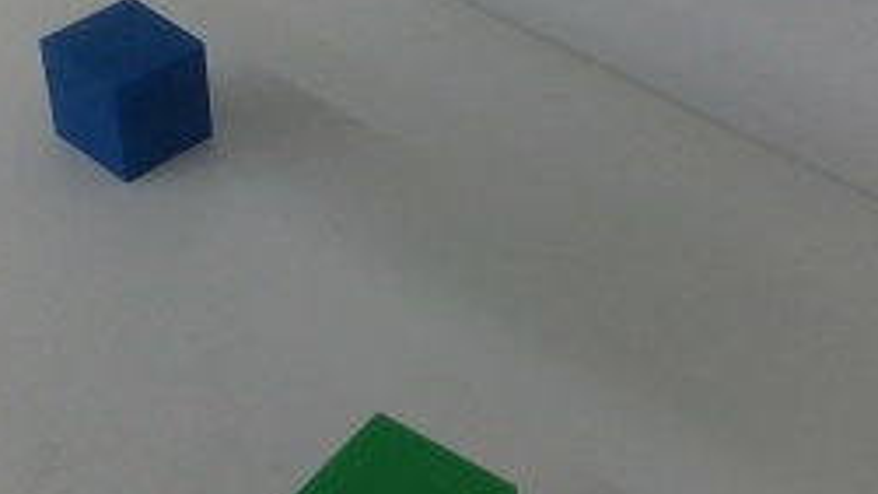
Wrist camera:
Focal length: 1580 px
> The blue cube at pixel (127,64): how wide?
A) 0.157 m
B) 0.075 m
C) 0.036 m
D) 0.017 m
B)
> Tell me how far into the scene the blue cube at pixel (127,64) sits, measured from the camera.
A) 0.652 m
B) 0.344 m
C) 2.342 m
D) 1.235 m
A)
